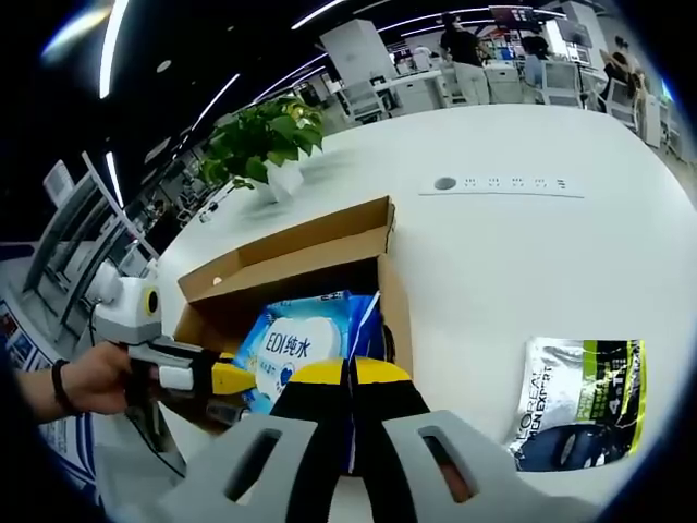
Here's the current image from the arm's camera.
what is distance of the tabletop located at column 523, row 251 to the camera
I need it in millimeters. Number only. 210
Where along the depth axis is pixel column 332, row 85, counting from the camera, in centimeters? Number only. 431.3
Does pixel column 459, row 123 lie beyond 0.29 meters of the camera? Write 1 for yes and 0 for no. 1
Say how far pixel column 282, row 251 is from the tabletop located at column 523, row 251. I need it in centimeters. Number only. 35.4
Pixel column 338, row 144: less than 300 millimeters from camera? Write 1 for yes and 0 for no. 0
